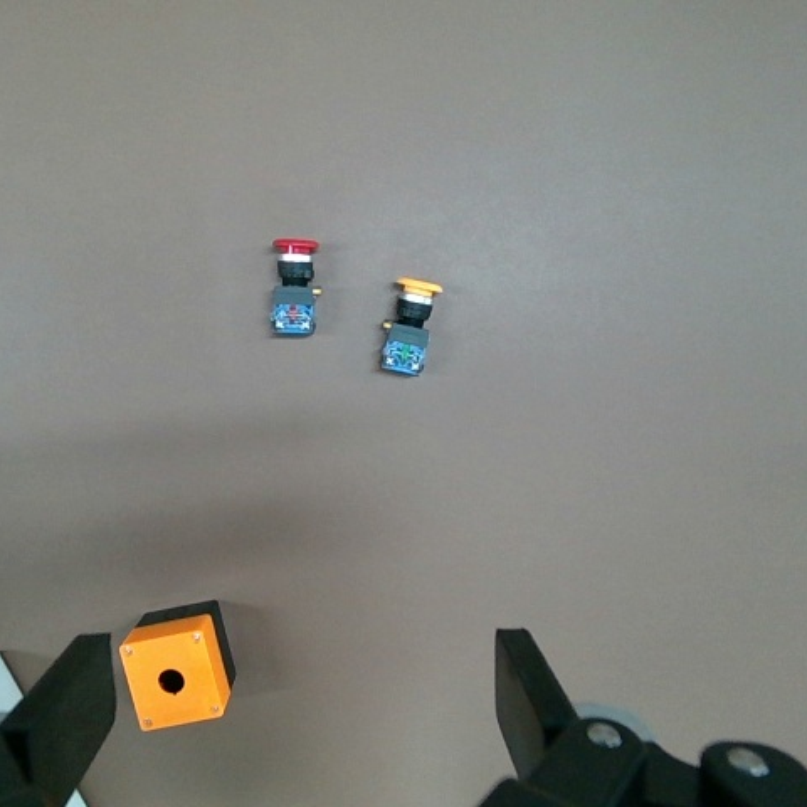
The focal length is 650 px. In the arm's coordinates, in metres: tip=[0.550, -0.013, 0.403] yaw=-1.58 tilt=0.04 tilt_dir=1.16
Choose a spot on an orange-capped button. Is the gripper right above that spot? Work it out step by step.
Orange-capped button: pixel (411, 323)
Where the gripper would land: (349, 428)
Offset right in the picture ≈ 0.052 m
Offset up in the picture ≈ 0.089 m
Picture right, in the arm's axes = (cos(yaw), sin(yaw)) = (cos(-1.58), sin(-1.58)) = (-0.009, -1.000)
Picture up, in the arm's axes = (-sin(yaw), cos(yaw)) = (1.000, -0.009)
Move = offset right × picture right + offset up × picture up = 0.052 × (-0.009, -1.000) + 0.089 × (1.000, -0.009) = (0.089, -0.053) m
Target = tip + move = (0.550, -0.013) + (0.089, -0.053) = (0.639, -0.066) m
Distance to move = √(0.089² + (-0.053)²) = 0.104 m
Lined up (within 0.02 m)? 0.104 ≥ 0.02, so no
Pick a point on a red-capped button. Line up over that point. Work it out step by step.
Red-capped button: pixel (295, 286)
Where the gripper would land: (349, 428)
Offset right in the picture ≈ -0.043 m
Offset up in the picture ≈ 0.121 m
Picture right, in the arm's axes = (cos(yaw), sin(yaw)) = (cos(-1.58), sin(-1.58)) = (-0.009, -1.000)
Picture up, in the arm's axes = (-sin(yaw), cos(yaw)) = (1.000, -0.009)
Move = offset right × picture right + offset up × picture up = -0.043 × (-0.009, -1.000) + 0.121 × (1.000, -0.009) = (0.121, 0.042) m
Target = tip + move = (0.550, -0.013) + (0.121, 0.042) = (0.671, 0.029) m
Distance to move = √(0.121² + 0.042²) = 0.128 m
Already lined up (within 0.02 m)? 0.128 ≥ 0.02, so no
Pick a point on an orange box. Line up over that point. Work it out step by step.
Orange box: pixel (177, 669)
Where the gripper would land: (349, 428)
Offset right in the picture ≈ -0.141 m
Offset up in the picture ≈ -0.192 m
Picture right, in the arm's axes = (cos(yaw), sin(yaw)) = (cos(-1.58), sin(-1.58)) = (-0.009, -1.000)
Picture up, in the arm's axes = (-sin(yaw), cos(yaw)) = (1.000, -0.009)
Move = offset right × picture right + offset up × picture up = -0.141 × (-0.009, -1.000) + (-0.192) × (1.000, -0.009) = (-0.191, 0.143) m
Target = tip + move = (0.550, -0.013) + (-0.191, 0.143) = (0.359, 0.130) m
Distance to move = √((-0.191)² + 0.143²) = 0.239 m
Already lined up (within 0.02 m)? 0.239 ≥ 0.02, so no
